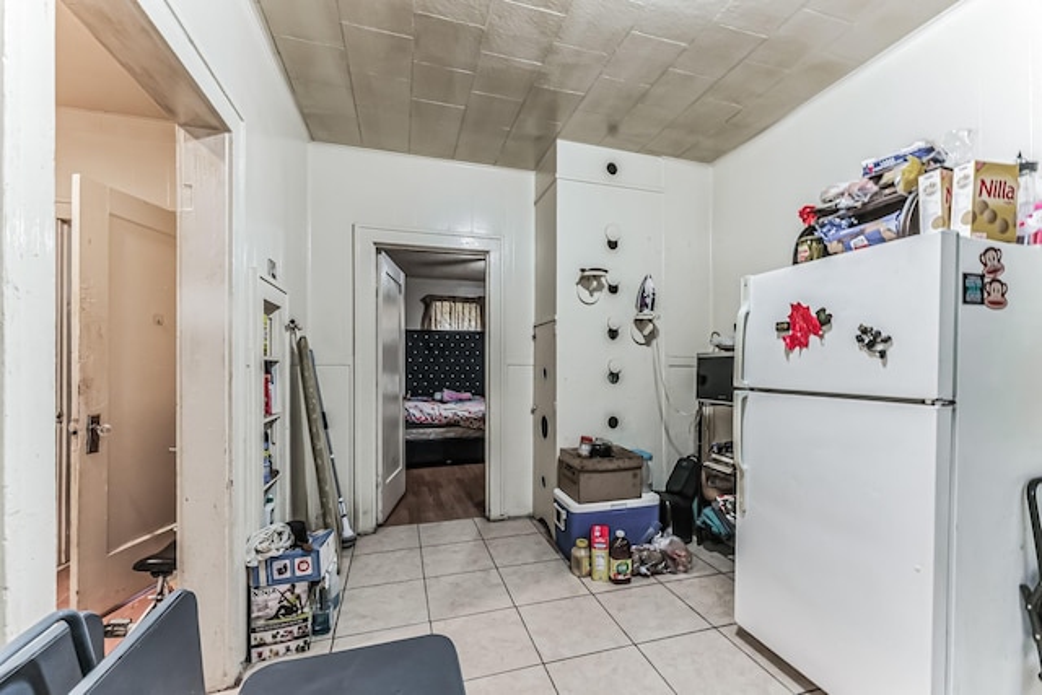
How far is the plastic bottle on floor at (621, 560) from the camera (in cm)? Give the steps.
Endpoints: (621, 529), (620, 583)
Real size ≈ 30.4 cm
Size in the image = √((621 − 620)² + (583 − 529)²) = 54 px
Focal length ≈ 440 px
Distance from the camera = focal length × real size / size in the image = 440 × 30.4 / 54 = 247.7 cm
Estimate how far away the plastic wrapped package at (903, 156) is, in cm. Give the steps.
Endpoints: (861, 169), (942, 150)
Real size ≈ 31.9 cm
Size in the image = √((942 − 861)² + (169 − 150)²) = 83 px
Distance from the camera = focal length × real size / size in the image = 440 × 31.9 / 83 = 169.1 cm
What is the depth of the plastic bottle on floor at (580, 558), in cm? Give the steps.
Endpoints: (580, 538), (580, 577)
Real size ≈ 22.8 cm
Size in the image = 577 − 538 = 39 px
Distance from the camera = focal length × real size / size in the image = 440 × 22.8 / 39 = 257.2 cm
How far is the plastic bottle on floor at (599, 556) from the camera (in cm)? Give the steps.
Endpoints: (599, 524), (599, 581)
Real size ≈ 32.5 cm
Size in the image = 581 − 524 = 57 px
Distance from the camera = focal length × real size / size in the image = 440 × 32.5 / 57 = 250.9 cm
